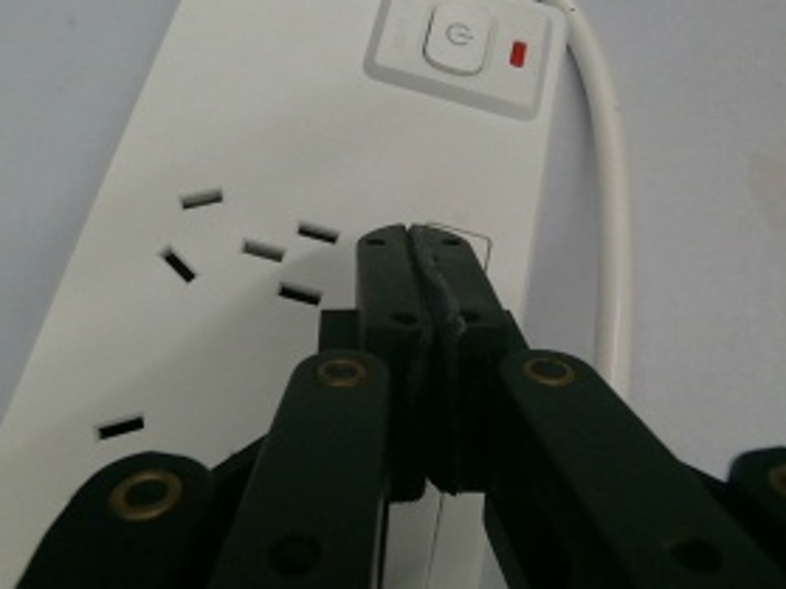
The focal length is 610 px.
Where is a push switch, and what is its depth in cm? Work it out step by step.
Position in the image: (457, 43)
Edge pixels: (430, 30), (485, 44)
Span in the image = sqrt((485 - 430)**2 + (44 - 30)**2) = 57 px
True span ~ 1.2 cm
Depth = focal length * true span / span in the image = 610 * 1.2 / 57 = 12.8 cm
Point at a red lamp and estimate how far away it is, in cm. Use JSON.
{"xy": [519, 54], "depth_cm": 13.4}
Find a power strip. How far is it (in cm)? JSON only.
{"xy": [333, 218], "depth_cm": 12.0}
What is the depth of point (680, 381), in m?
0.14
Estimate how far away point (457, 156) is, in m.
0.13
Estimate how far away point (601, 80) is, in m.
0.16
